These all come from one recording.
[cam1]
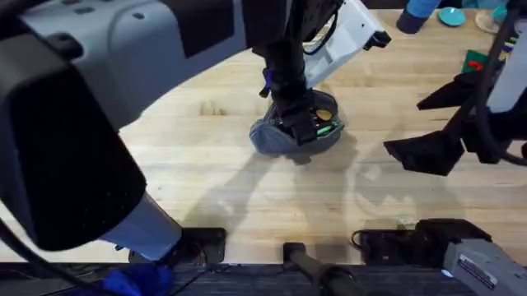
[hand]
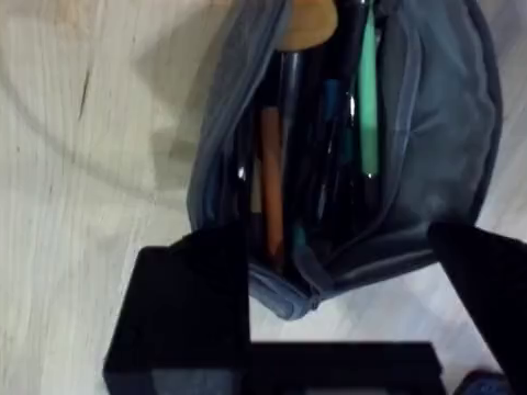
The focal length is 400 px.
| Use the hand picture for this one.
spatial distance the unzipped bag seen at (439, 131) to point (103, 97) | 19.2 centimeters |
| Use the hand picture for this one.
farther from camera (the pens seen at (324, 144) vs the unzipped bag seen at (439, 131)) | The pens |
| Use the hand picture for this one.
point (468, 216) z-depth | 20.6 centimeters |
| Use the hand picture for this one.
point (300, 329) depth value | 33.9 centimeters |
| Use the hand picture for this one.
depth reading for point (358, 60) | 22.1 centimeters |
